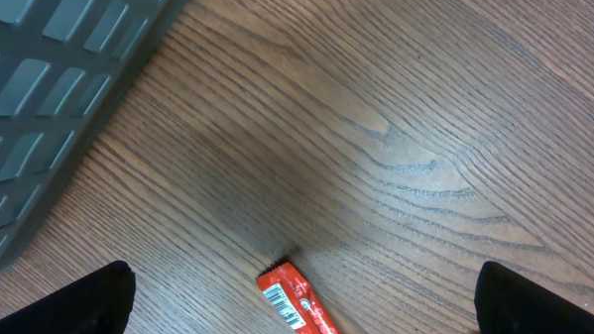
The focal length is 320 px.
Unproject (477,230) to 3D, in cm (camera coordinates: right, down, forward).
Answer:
(12.5, 4.4, 21.9)

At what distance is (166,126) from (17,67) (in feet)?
0.34

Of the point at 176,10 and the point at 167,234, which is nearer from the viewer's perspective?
the point at 176,10

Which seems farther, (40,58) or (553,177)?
(553,177)

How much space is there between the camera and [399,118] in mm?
215

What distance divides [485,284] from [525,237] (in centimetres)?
16.8

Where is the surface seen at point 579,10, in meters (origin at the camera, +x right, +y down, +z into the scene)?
(0.183, -0.101, 0.204)

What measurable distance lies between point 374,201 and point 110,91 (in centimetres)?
18.3

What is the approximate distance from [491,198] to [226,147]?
185 millimetres

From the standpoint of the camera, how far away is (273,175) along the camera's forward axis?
0.22 meters

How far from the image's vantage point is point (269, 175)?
0.22 m

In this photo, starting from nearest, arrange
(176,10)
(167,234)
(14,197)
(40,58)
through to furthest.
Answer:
(40,58) → (14,197) → (176,10) → (167,234)

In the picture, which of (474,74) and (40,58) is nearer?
(40,58)

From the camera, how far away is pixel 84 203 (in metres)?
0.23

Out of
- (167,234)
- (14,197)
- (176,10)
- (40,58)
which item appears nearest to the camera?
(40,58)

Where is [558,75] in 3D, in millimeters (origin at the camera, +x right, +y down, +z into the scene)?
(173, -60, 208)

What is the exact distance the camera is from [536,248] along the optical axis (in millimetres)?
218

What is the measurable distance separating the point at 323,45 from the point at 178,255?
0.584ft

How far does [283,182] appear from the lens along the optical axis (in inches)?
8.77

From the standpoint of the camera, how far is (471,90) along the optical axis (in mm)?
211

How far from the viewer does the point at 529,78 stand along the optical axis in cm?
20.9

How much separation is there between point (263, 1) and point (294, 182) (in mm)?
123

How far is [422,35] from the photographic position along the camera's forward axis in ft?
0.69
